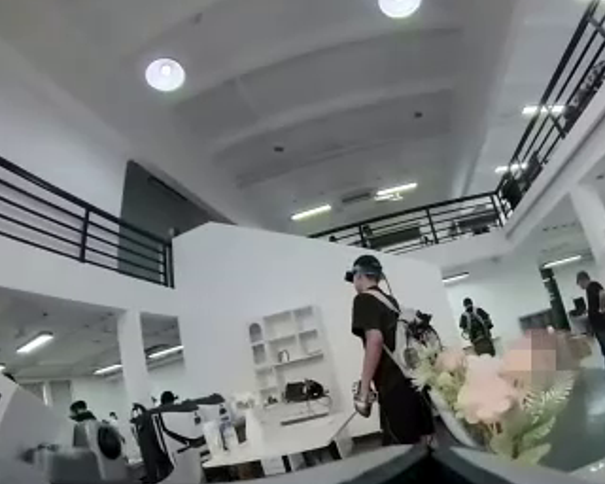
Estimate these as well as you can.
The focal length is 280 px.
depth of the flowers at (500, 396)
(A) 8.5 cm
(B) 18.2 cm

B

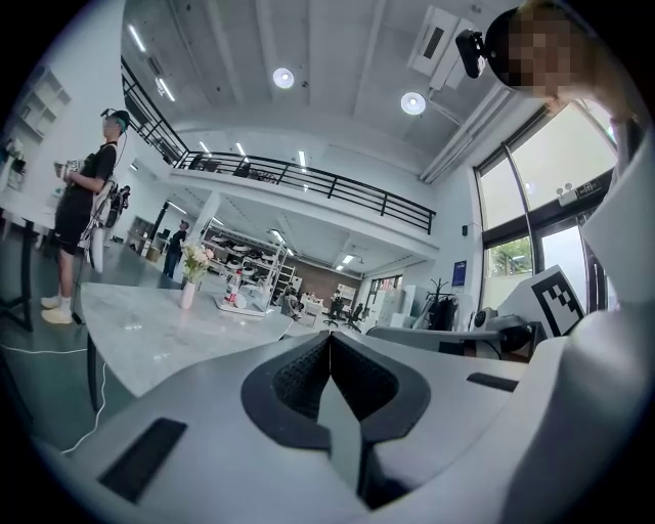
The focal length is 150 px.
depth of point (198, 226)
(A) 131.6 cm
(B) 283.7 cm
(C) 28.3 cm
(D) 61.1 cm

B

